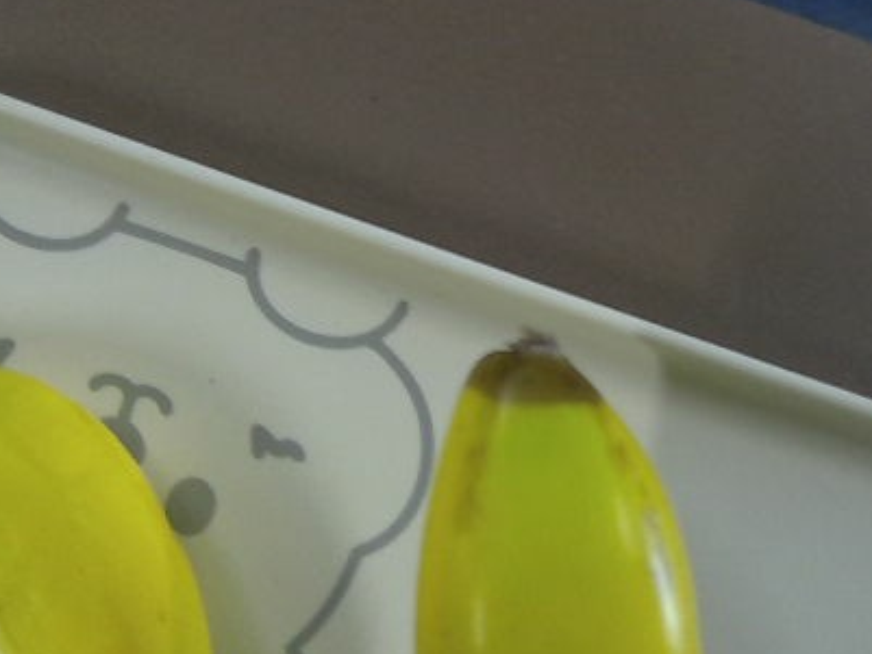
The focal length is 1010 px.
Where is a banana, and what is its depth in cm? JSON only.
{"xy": [557, 626], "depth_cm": 12.8}
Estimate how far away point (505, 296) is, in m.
0.186
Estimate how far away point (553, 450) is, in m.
0.137
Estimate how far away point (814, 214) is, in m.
0.195
